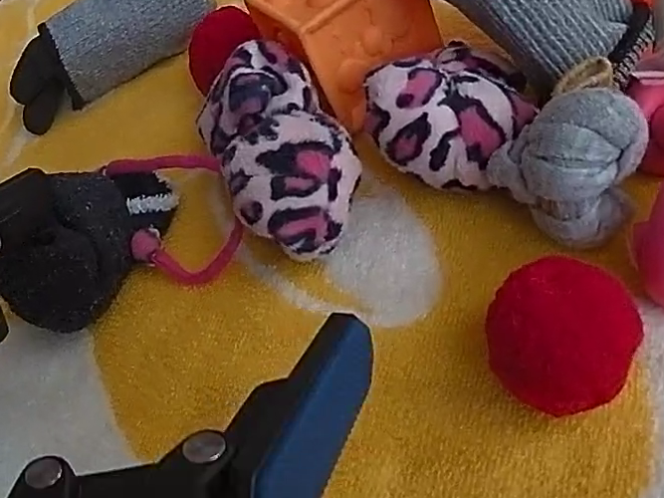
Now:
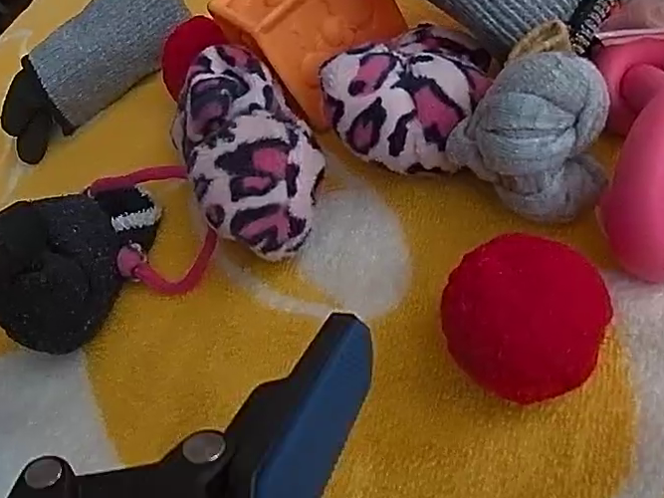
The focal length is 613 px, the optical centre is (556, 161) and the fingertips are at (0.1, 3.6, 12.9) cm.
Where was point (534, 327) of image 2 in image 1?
[583, 345]
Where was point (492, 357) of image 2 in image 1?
[539, 370]
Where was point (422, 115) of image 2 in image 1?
[466, 134]
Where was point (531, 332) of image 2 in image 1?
[580, 349]
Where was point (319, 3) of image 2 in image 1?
[362, 11]
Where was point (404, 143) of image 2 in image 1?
[446, 159]
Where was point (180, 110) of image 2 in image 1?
[212, 100]
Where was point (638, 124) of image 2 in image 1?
out of view
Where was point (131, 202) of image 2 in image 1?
[148, 186]
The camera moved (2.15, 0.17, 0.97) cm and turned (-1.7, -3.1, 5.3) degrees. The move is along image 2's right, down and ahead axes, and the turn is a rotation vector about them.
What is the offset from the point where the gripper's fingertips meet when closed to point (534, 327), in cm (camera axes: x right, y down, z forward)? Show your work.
Same point in image 1: (583, 345)
Lens distortion: small
With the camera's turn undone = (583, 345) rotated by (1.7, 3.1, -5.3) degrees = (632, 321)
Parallax in x = 632 - 534 = 98 px
Pixels from centre = 632 - 556 = 76 px
Depth = (focal length * move right - pixels from centre * move ahead) / parallax = (613 * 2.15 - 76 * 0.97) / 98 = (1317.95 - 73.72) / 98 = 1244.23 / 98 = 12.7 cm
Right of the camera = (x - centre x) * depth / focal length = (534 - 556) * 12.7 / 613 = -0.5 cm
Down from the camera = (y - centre y) * depth / focal length = (327 - 161) * 12.7 / 613 = 3.4 cm
Offset = (right, down, depth) - fingertips = (-0.5, 3.4, 12.7) - (0.1, 3.6, 12.9) = (-0.6, -0.2, -0.2) cm
Would closing now pinch that exact spot? yes
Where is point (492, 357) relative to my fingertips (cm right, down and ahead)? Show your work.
Same point in image 1: (539, 370)
Lens distortion: small
With the camera's turn undone = (539, 370) rotated by (1.7, 3.1, -5.3) degrees = (591, 349)
Parallax in x = 591 - 492 = 99 px
Pixels from centre = 591 - 556 = 35 px
Depth = (focal length * move right - pixels from centre * move ahead) / parallax = (613 * 2.15 - 35 * 0.97) / 99 = (1317.95 - 33.95) / 99 = 1284 / 99 = 13.0 cm
Right of the camera = (x - centre x) * depth / focal length = (492 - 556) * 13.0 / 613 = -1.4 cm
Down from the camera = (y - centre y) * depth / focal length = (357 - 161) * 13.0 / 613 = 4.2 cm
Offset = (right, down, depth) - fingertips = (-1.4, 4.2, 13.0) - (0.1, 3.6, 12.9) = (-1.5, 0.6, 0.1) cm
Would closing now pinch that exact spot? yes
